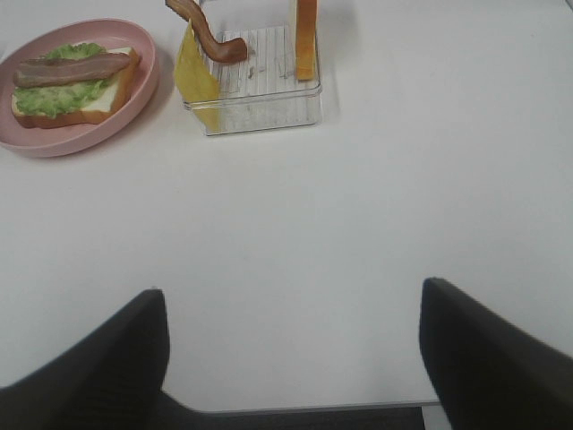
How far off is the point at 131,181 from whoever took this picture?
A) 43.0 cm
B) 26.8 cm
A

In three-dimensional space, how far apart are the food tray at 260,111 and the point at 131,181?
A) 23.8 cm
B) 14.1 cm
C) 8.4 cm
B

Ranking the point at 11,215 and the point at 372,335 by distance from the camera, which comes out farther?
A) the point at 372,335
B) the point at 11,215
B

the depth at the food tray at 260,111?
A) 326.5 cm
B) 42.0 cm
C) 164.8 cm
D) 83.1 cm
B

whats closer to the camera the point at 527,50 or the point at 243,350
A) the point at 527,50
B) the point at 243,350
B

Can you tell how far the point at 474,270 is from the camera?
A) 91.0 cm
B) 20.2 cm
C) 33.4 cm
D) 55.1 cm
C

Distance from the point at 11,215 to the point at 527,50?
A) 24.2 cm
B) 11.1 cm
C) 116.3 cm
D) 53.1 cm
D

